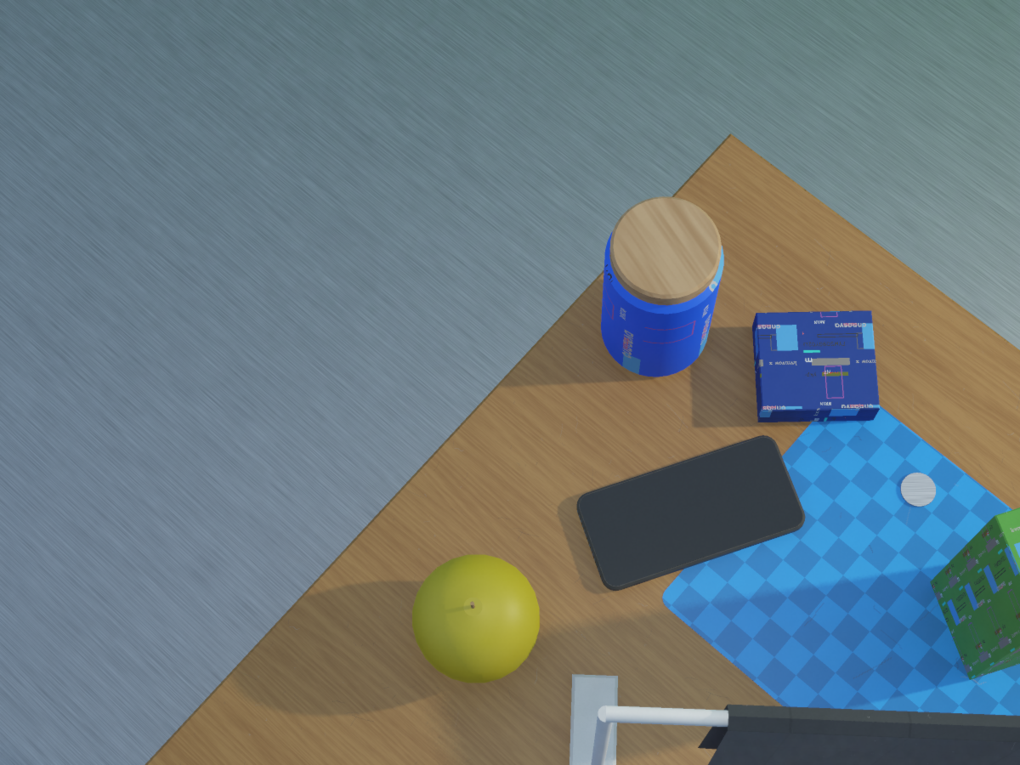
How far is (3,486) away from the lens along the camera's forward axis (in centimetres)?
209.4

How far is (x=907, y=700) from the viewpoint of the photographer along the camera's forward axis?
1097mm

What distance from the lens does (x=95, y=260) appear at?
219.0cm

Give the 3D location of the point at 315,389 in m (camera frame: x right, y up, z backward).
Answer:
(-0.246, -0.009, -2.122)

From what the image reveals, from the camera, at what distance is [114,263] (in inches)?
86.13

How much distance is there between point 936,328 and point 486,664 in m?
0.402

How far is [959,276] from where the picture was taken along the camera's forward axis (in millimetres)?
2144

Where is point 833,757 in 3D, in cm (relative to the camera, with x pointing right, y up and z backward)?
(14.4, -16.7, -74.5)

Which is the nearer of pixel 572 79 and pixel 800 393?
pixel 800 393

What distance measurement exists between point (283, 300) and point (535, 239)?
337 mm

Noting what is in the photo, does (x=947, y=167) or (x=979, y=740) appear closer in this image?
(x=979, y=740)

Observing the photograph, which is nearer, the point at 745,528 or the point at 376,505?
the point at 745,528

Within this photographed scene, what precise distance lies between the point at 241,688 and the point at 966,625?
0.475 metres

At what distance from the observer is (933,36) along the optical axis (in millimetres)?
2258

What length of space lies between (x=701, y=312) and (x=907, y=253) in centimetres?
115.5

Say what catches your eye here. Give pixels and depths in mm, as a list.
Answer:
- phone [689,512]: 1134 mm
- jar [660,286]: 1039 mm

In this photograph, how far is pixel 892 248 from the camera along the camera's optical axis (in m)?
2.160

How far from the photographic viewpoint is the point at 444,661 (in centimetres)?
105.9
